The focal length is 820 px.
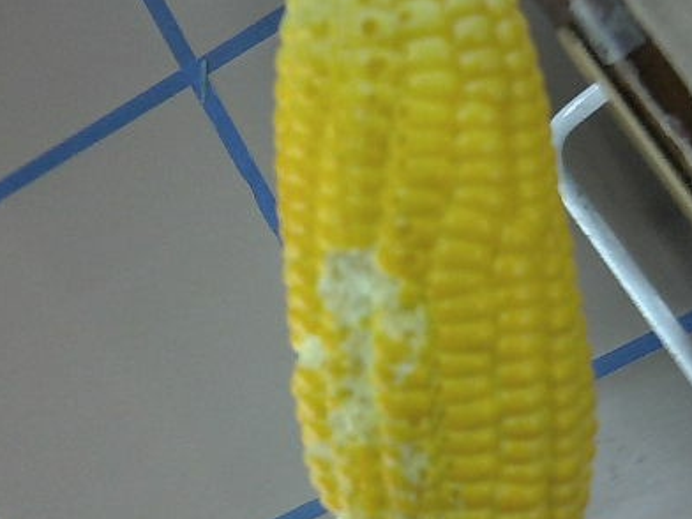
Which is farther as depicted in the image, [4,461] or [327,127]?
[4,461]

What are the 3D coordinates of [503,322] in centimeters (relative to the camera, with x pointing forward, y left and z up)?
(11.0, -2.1, -0.8)

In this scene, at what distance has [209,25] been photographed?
448 mm

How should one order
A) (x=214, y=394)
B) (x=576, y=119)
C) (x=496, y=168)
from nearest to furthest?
1. (x=496, y=168)
2. (x=576, y=119)
3. (x=214, y=394)

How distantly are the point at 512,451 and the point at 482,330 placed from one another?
0.018 meters

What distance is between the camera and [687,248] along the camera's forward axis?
0.416 meters

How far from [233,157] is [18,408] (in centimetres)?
19.6

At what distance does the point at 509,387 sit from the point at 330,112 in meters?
0.044

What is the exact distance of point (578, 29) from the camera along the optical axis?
242 mm

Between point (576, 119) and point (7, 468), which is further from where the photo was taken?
point (7, 468)

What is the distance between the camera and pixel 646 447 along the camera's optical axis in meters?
0.429

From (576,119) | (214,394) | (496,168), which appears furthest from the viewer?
(214,394)

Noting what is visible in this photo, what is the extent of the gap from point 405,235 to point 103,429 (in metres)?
0.415

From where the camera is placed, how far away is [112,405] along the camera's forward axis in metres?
0.478

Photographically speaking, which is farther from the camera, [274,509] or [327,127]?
[274,509]

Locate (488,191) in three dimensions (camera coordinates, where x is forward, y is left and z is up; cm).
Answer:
(10.7, -1.9, 0.9)

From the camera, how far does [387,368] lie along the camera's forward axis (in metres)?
0.109

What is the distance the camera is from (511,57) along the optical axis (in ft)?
0.350

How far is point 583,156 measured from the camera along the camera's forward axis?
0.421 m

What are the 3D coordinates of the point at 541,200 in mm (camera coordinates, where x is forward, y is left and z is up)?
(110, -26, 8)

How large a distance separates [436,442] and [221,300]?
0.359 metres

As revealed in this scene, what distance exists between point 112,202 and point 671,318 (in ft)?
1.020

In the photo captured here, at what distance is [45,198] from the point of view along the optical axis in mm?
473
